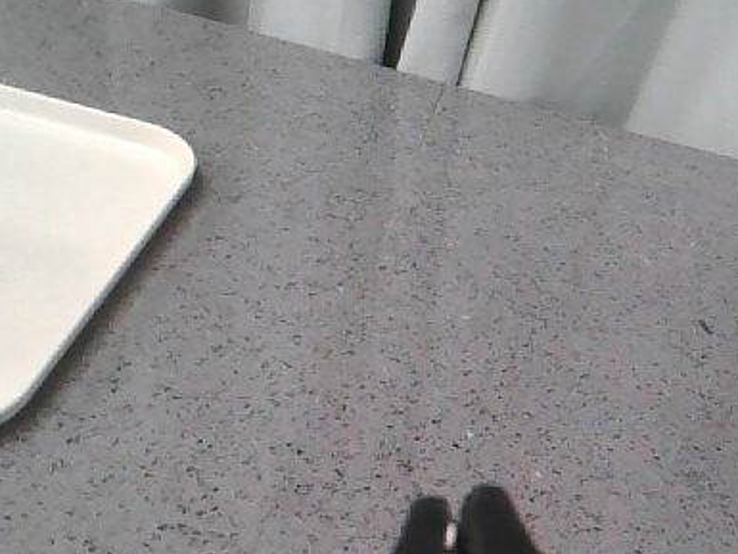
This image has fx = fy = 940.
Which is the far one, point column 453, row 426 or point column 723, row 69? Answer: Point column 723, row 69.
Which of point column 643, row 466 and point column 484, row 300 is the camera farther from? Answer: Point column 484, row 300.
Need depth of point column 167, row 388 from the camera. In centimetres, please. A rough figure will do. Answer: Approx. 37cm.
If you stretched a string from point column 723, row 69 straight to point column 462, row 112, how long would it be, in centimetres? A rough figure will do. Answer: Approx. 17cm.
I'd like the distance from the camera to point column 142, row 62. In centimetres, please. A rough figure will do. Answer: Approx. 58cm.
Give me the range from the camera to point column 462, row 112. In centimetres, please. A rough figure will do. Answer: Approx. 59cm.
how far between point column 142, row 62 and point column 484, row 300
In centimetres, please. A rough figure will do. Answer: Approx. 27cm.
